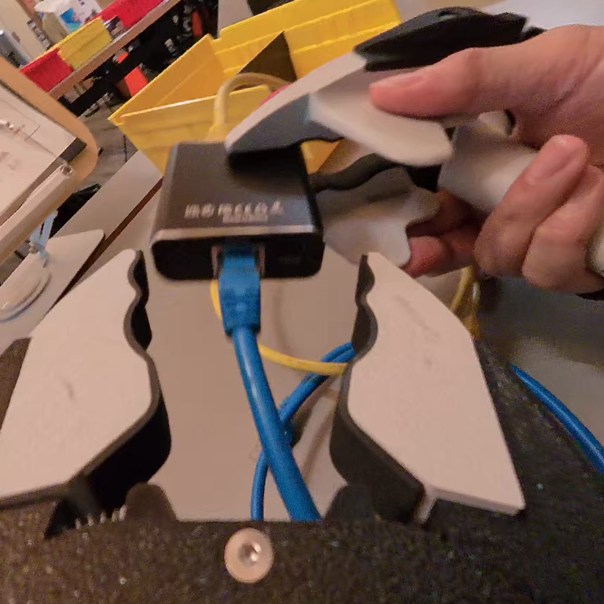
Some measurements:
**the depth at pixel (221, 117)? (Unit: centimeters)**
20.4cm

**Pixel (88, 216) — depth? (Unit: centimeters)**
56.4cm

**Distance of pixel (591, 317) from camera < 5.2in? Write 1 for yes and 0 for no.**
0

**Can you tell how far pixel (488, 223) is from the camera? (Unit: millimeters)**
151mm

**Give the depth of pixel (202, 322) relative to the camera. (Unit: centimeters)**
31.5cm

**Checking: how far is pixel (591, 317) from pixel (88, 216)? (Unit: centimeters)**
60.5cm

